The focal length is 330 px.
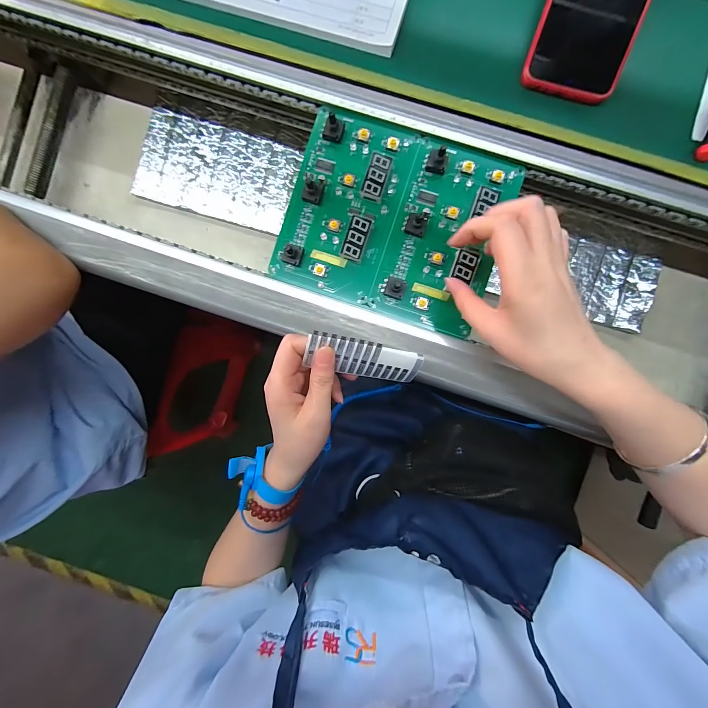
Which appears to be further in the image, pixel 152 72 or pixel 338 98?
pixel 152 72

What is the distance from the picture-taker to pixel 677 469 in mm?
227

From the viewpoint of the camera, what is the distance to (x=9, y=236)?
0.823 ft

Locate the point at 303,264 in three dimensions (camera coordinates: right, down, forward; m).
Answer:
(-0.048, -0.084, 0.308)

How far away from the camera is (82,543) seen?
3.583 ft

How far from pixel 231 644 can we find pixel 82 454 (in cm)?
36.8

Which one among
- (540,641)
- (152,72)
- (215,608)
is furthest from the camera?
(152,72)

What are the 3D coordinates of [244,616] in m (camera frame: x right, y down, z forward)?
(-0.084, 0.201, 0.249)

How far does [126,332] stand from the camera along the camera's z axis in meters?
0.53

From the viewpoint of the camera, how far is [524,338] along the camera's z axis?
213 millimetres

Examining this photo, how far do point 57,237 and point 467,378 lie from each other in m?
0.40

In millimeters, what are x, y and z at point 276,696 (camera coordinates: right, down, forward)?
(-43, 191, 181)

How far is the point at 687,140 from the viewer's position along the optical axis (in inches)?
11.18

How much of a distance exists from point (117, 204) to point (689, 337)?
2.408ft

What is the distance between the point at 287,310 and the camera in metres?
0.30

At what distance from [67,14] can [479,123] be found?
391mm

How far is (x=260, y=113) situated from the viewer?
34.2 centimetres

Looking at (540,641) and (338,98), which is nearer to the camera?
(540,641)

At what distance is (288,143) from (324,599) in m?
0.47

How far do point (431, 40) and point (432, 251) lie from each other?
0.619ft

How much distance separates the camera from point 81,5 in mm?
293

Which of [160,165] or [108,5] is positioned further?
[160,165]

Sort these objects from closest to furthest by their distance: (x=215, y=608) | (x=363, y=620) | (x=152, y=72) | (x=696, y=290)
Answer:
1. (x=363, y=620)
2. (x=215, y=608)
3. (x=152, y=72)
4. (x=696, y=290)
